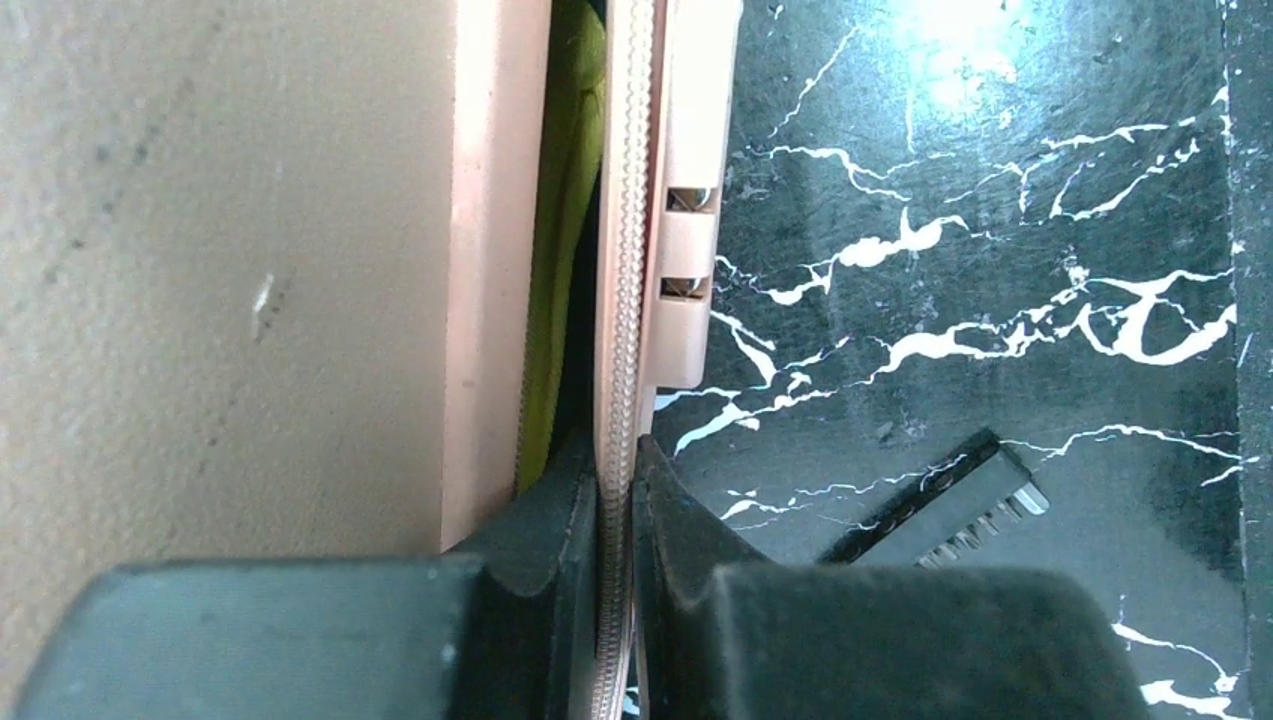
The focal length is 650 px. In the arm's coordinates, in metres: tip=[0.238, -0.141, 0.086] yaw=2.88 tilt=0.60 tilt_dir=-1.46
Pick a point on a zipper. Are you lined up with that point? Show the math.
Zipper: at (670, 36)
Where the gripper would land, going straight down: (670, 350)
Gap right in the picture ≈ 0.012 m
Gap up in the picture ≈ 0.082 m
Picture right, in the arm's axes = (cos(yaw), sin(yaw)) = (cos(2.88), sin(2.88)) = (-0.966, 0.259)
Picture up, in the arm's axes = (-sin(yaw), cos(yaw)) = (-0.259, -0.966)
Move = gap right × picture right + gap up × picture up = 0.012 × (-0.966, 0.259) + 0.082 × (-0.259, -0.966) = (-0.033, -0.076) m
Target = tip + move = (0.238, -0.141) + (-0.033, -0.076) = (0.205, -0.217) m
Distance to move = √((-0.033)² + (-0.076)²) = 0.083 m
Lined up (within 0.02 m)? 0.083 ≥ 0.02, so no
